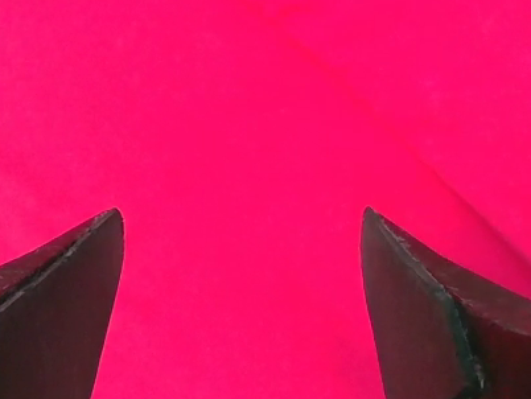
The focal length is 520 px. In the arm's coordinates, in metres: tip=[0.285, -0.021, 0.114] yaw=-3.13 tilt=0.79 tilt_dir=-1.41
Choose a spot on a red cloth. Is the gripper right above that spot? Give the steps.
Red cloth: at (239, 46)
Going straight down, the gripper lands at: (280, 177)
Error right in the image ≈ -0.019 m
Error up in the image ≈ 0.063 m
Image right, in the arm's axes = (cos(yaw), sin(yaw)) = (cos(-3.13), sin(-3.13)) = (-1.000, -0.012)
Image up, in the arm's axes = (-sin(yaw), cos(yaw)) = (0.012, -1.000)
Move = error right * image right + error up * image up = -0.019 * (-1.000, -0.012) + 0.063 * (0.012, -1.000) = (0.020, -0.063) m
New position = tip + move = (0.285, -0.021) + (0.020, -0.063) = (0.305, -0.084) m
Length of the move = sqrt(0.020^2 + (-0.063)^2) = 0.066 m
Lined up (within 0.02 m)? 0.066 >= 0.02, so no
